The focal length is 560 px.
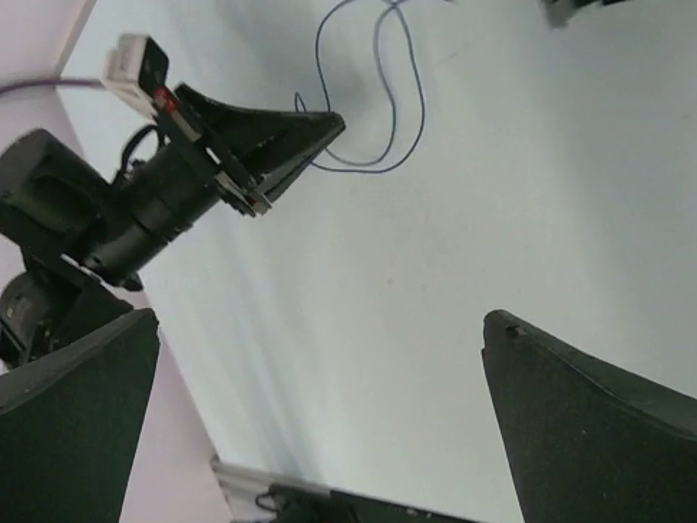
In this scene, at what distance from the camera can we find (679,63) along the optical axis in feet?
0.976

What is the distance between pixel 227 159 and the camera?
0.392 meters

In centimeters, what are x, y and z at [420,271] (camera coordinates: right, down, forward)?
(6.1, 0.8, 48.2)

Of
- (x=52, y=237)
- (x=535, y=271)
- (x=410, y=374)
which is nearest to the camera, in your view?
(x=52, y=237)

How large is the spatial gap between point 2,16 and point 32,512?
83.1 cm

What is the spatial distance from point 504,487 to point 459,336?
14.8 cm

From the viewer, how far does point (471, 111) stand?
1.287 feet

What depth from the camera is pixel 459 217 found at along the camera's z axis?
1.418 ft

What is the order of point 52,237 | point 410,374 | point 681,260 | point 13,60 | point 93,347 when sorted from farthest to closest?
point 13,60 > point 410,374 > point 52,237 > point 681,260 > point 93,347

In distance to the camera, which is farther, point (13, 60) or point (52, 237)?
point (13, 60)

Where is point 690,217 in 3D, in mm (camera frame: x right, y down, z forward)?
(192, -25, 321)

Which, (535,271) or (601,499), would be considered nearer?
(601,499)

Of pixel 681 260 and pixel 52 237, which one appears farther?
pixel 52 237

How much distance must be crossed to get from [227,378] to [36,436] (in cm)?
77.8

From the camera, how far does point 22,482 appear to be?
0.264 feet

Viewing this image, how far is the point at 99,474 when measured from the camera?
0.108 metres

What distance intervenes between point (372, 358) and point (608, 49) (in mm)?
357

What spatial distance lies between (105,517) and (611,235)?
332 millimetres

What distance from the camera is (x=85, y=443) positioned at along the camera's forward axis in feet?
0.333

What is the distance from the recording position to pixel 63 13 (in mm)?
762

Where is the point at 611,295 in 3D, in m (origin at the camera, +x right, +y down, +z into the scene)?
(0.171, 0.022, 0.371)

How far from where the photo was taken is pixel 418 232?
1.533 feet

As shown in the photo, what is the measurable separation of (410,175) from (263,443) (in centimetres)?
53.4
